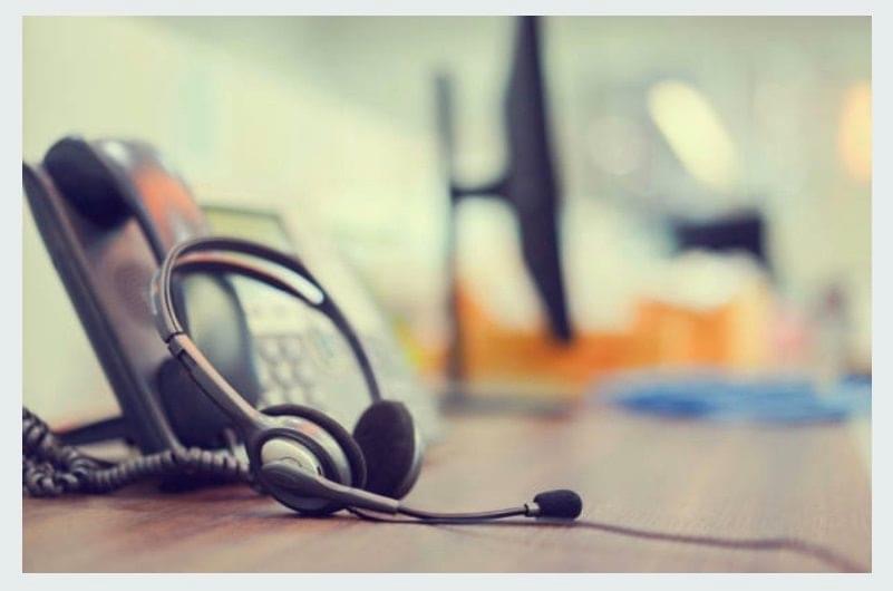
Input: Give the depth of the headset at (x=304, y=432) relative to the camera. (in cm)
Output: 93.2 cm
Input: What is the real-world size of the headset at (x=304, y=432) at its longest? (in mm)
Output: 263 mm
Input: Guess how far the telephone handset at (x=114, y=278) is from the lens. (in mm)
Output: 1053 mm
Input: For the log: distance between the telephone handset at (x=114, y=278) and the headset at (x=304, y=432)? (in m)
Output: 0.194 m
